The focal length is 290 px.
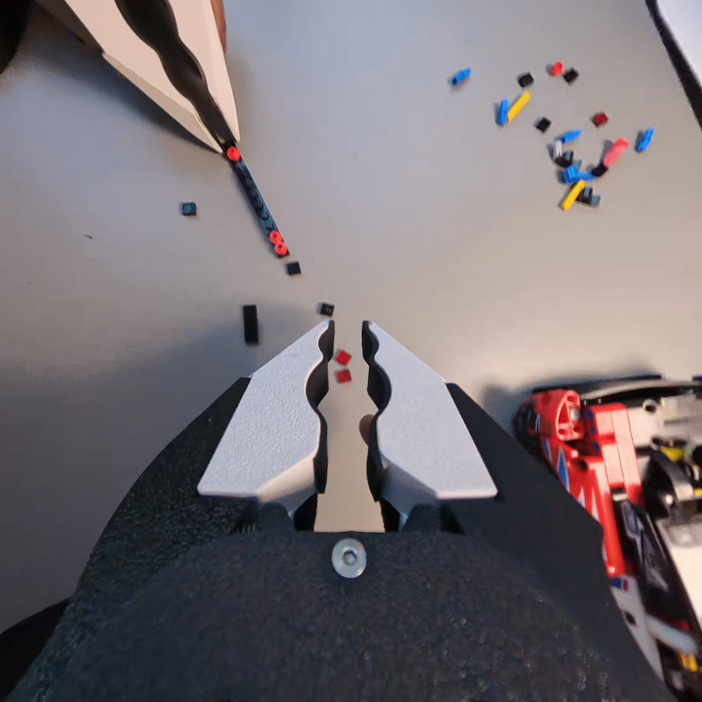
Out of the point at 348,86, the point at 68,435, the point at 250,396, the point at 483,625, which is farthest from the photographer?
the point at 348,86

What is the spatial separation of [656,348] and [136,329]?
343mm

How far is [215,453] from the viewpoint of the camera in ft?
0.234

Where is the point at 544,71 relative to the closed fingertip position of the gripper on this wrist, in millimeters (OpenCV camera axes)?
(142, -190, 63)

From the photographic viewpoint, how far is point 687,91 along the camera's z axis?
219 mm

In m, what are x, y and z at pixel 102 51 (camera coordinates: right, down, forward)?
(-0.128, -0.155, 0.152)

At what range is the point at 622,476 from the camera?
0.467 ft

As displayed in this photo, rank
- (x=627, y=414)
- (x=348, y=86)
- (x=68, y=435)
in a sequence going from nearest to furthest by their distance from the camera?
1. (x=627, y=414)
2. (x=68, y=435)
3. (x=348, y=86)

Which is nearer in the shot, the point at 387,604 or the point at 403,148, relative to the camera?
the point at 387,604

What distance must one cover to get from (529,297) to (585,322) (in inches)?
1.61

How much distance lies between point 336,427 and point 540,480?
0.133 metres

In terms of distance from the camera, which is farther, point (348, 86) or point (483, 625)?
point (348, 86)

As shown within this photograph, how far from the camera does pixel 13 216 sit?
0.189m

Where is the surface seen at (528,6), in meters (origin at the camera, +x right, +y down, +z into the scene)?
(0.133, -0.257, 0.220)

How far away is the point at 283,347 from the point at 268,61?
0.202m

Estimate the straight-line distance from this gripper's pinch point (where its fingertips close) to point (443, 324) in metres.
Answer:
0.075

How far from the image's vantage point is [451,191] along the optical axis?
204 mm

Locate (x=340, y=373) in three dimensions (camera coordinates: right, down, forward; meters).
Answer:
(-0.006, 0.014, 0.187)

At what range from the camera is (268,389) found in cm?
9.1

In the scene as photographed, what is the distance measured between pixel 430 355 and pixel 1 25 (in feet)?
1.149

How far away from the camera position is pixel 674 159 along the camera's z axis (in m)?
0.213

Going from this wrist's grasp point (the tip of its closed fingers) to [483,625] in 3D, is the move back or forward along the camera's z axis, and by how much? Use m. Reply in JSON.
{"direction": "back", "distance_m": 0.110}

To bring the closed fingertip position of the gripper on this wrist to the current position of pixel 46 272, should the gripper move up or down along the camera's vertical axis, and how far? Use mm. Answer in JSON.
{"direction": "up", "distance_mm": 35}

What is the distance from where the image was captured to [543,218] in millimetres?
205

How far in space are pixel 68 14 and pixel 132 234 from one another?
100 millimetres

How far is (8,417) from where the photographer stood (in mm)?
178

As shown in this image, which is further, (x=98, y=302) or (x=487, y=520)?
(x=98, y=302)
